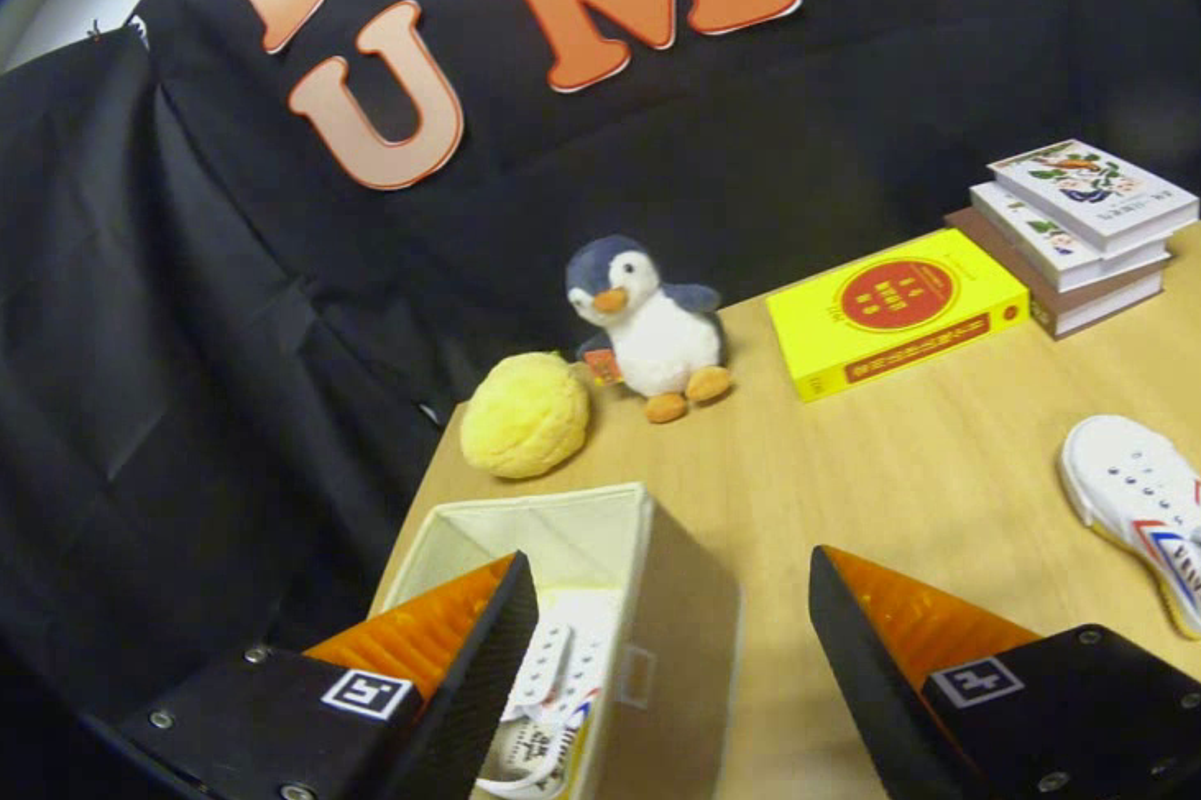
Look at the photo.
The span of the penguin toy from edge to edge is 0.129 m.
